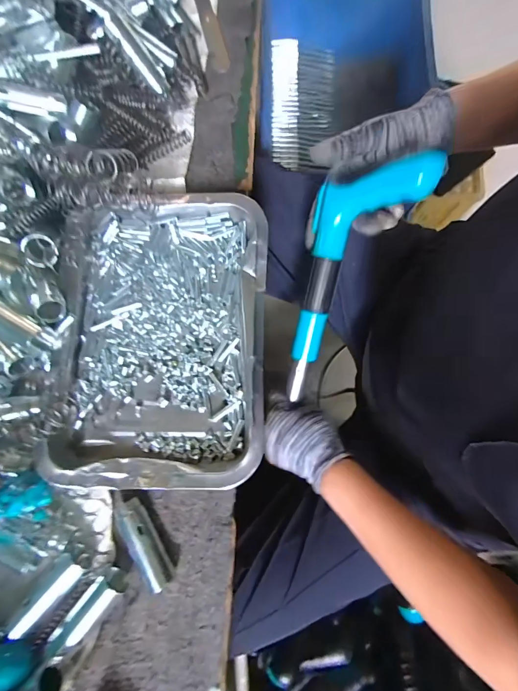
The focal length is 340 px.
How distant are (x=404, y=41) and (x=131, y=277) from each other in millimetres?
775

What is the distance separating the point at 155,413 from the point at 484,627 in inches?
11.79

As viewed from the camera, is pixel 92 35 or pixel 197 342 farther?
pixel 92 35

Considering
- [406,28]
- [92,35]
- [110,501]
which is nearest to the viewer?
[110,501]

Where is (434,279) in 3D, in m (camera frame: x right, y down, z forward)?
(0.154, -0.058, 0.302)

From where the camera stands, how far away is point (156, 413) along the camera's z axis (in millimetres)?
302

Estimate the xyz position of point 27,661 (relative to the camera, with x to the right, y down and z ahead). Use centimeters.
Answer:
(-17.4, 23.7, 25.9)

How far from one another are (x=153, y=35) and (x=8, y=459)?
0.431m

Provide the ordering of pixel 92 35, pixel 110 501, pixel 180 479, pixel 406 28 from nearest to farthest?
pixel 180 479
pixel 110 501
pixel 92 35
pixel 406 28

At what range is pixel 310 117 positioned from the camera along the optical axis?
731mm

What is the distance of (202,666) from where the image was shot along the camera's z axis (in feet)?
0.883

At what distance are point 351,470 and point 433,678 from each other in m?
0.374

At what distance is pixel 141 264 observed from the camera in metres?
0.327

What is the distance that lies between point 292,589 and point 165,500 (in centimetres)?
20.5

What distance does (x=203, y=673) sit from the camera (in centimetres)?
26.8

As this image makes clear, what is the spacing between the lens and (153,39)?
1.140 feet

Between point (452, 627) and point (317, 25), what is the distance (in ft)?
3.018

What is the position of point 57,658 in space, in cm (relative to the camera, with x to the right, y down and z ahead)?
(-14.8, 22.9, 25.3)

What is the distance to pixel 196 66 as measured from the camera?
378 millimetres

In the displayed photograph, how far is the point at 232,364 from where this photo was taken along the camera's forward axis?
0.310m

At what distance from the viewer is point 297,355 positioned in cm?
40.7

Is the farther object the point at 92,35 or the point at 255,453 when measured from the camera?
the point at 92,35

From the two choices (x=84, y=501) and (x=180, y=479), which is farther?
(x=84, y=501)
